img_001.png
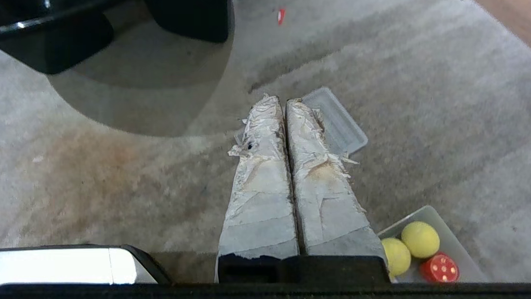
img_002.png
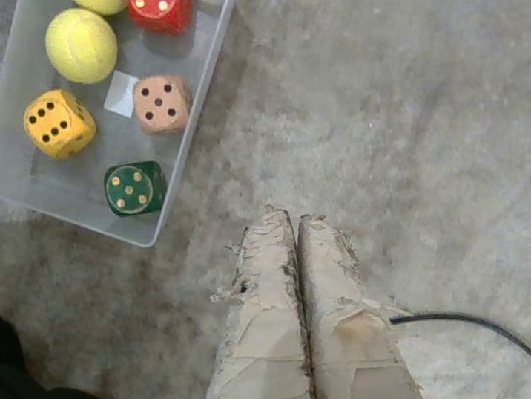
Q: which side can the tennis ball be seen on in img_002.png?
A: Left.
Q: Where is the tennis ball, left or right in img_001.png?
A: Right.
